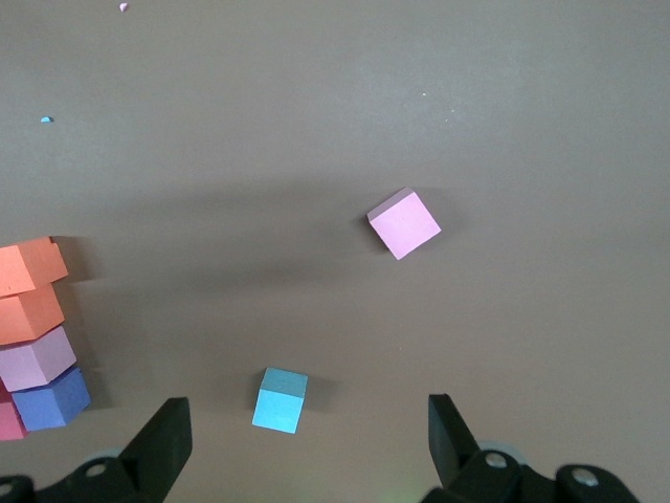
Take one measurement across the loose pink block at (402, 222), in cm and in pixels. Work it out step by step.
Actual span ≈ 6.3 cm
Edge pixels: (381, 238), (425, 207)
Span in pixels = √((425 - 381)² + (238 - 207)²) = 54 px
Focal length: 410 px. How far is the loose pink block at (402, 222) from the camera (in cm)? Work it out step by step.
Distance from the camera = focal length × actual span / span in pixels = 410 × 6.3 / 54 = 47.8 cm
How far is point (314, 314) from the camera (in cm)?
57.5
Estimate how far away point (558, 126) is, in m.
0.502
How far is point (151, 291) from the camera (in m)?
0.573
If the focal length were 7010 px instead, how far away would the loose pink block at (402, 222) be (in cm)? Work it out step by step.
Distance from the camera = focal length × actual span / span in pixels = 7010 × 6.3 / 54 = 817.8 cm
